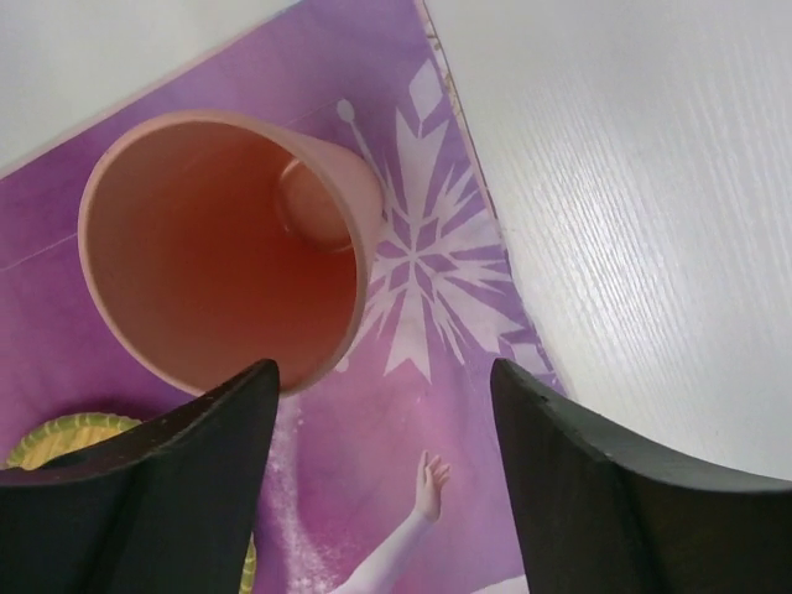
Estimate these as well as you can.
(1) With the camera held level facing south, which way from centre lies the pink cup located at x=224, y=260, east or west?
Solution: east
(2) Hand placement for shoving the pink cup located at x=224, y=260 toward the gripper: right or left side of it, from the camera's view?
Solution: left
